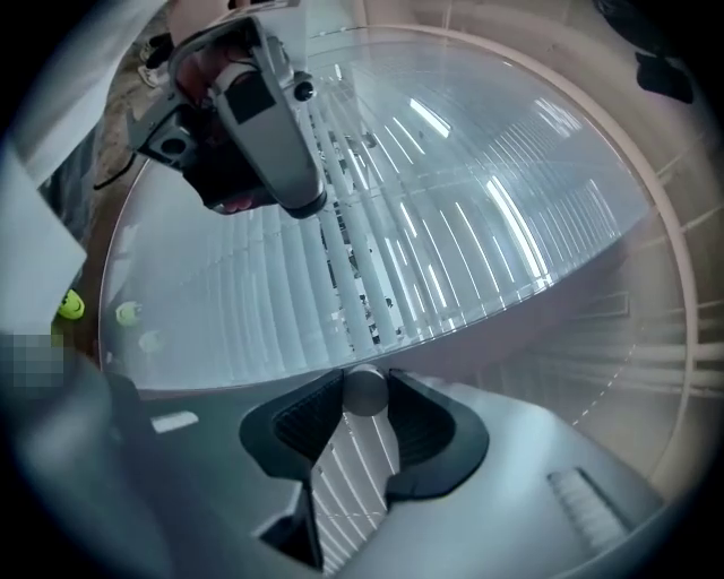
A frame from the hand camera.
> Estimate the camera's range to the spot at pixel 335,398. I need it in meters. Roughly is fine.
It's about 0.10 meters away.
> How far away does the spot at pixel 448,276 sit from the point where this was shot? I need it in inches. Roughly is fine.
Around 6 inches.
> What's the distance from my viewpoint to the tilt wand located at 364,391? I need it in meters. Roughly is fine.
Looks like 0.10 meters.
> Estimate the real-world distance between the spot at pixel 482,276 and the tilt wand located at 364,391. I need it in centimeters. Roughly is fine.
They're about 14 centimeters apart.
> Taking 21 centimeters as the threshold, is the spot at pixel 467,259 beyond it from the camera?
no
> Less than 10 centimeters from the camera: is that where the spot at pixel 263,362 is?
no
